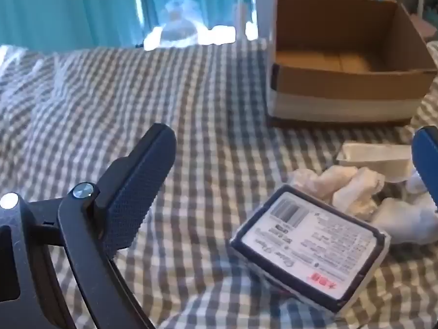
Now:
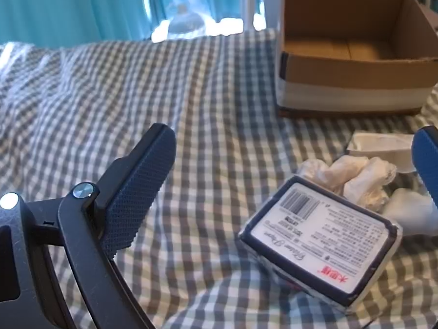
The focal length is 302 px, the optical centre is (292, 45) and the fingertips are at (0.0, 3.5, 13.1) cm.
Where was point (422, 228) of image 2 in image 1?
[410, 236]
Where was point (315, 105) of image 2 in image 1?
[305, 116]
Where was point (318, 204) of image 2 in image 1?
[307, 212]
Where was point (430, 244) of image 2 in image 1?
[418, 252]
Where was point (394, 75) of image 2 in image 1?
[384, 86]
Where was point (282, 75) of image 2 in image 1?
[273, 85]
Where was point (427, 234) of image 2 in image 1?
[415, 242]
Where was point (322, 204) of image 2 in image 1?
[312, 212]
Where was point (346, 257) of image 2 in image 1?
[335, 264]
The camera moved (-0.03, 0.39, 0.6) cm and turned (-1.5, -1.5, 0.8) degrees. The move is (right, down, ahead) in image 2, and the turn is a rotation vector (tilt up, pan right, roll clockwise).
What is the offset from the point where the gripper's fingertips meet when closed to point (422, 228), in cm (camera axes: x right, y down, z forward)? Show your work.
Match in image 1: (410, 236)
Lens distortion: too large to triangulate
Depth by eye ≈ 21.6 cm
Right of the camera ≈ 11.7 cm
Down from the camera ≈ 16.4 cm
Offset = (right, down, depth) − fingertips = (11.7, 16.4, 21.6) − (0.0, 3.5, 13.1) = (11.7, 12.9, 8.5) cm
Would the fingertips close on that exact spot? no
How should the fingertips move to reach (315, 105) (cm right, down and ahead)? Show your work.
Match in image 1: (305, 116)
Lens distortion: small
Corrected for the turn = (305, 116) rotated by (1.5, 1.5, -0.8) degrees = (314, 108)
Shift in y = 108 − 105 = 3 px, too small to triangulate
Depth by eye ≈ 37.4 cm
Right of the camera ≈ 2.9 cm
Down from the camera ≈ 7.6 cm
Offset = (right, down, depth) − fingertips = (2.9, 7.6, 37.4) − (0.0, 3.5, 13.1) = (2.9, 4.1, 24.3) cm
Would the fingertips close on that exact spot? no
